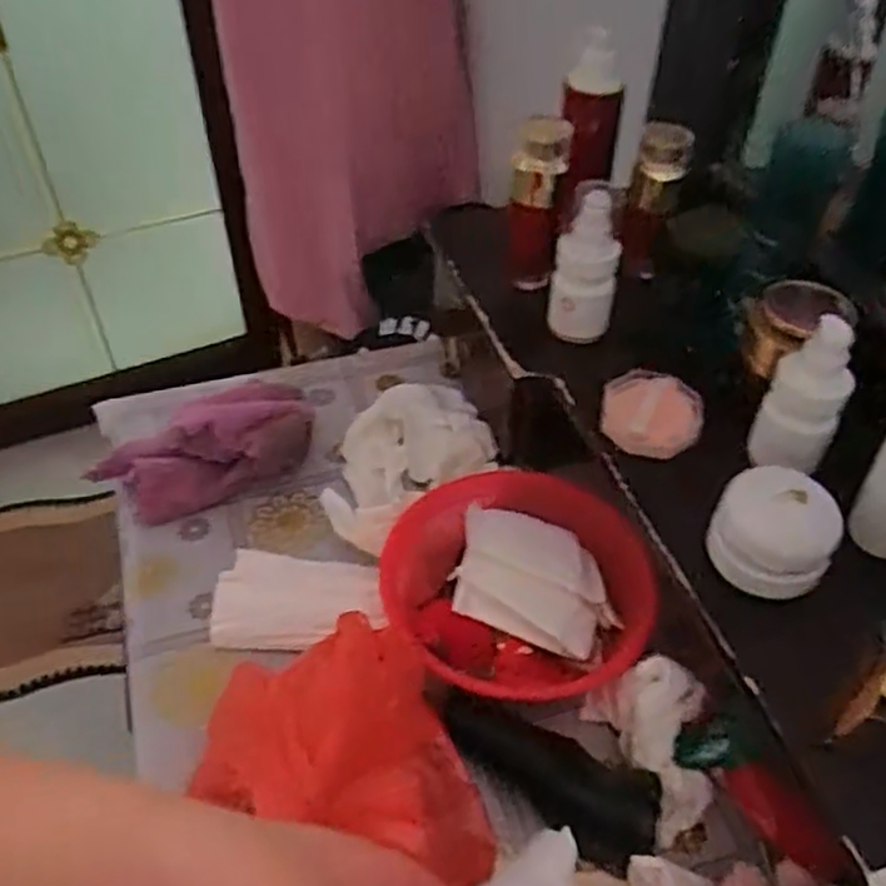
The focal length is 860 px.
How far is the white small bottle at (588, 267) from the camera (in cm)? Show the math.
Edges: (597, 188), (574, 344)
True size: about 10.5 cm
Size in pixels = sqrt((597 - 574)^2 + (344 - 188)^2) = 158 px
Depth = focal length * true size / size in pixels = 860 * 10.5 / 158 = 57.2 cm
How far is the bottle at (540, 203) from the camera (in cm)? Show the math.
Edges: (548, 115), (519, 290)
True size: about 12.6 cm
Size in pixels = sqrt((548 - 519)^2 + (290 - 115)^2) = 177 px
Depth = focal length * true size / size in pixels = 860 * 12.6 / 177 = 61.2 cm
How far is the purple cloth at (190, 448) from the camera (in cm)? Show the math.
Edges: (96, 481), (300, 390)
True size: about 17.2 cm
Size in pixels = sqrt((300 - 96)^2 + (481 - 390)^2) = 223 px
Depth = focal length * true size / size in pixels = 860 * 17.2 / 223 = 66.3 cm
